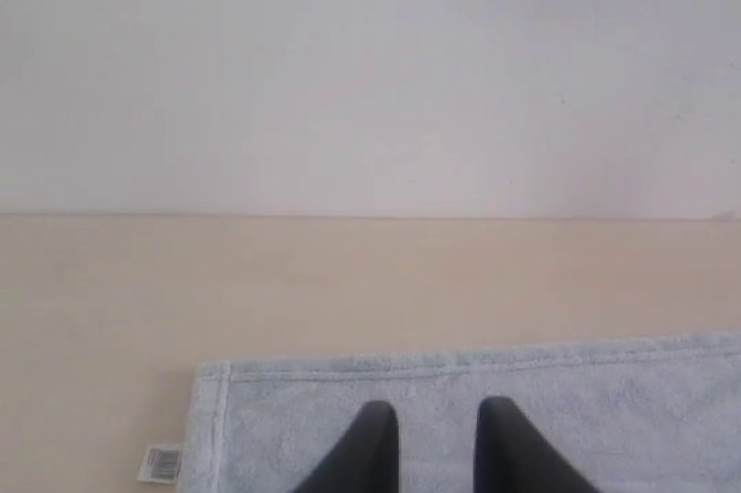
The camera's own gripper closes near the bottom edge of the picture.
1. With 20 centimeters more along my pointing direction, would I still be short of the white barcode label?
yes
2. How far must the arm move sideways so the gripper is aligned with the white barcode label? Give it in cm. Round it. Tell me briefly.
Close to 16 centimeters left.
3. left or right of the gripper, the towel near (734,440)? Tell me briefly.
Right, that's it.
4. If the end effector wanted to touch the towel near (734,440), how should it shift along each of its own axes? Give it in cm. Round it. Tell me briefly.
Go 19 centimeters right, 17 centimeters down and 28 centimeters forward.
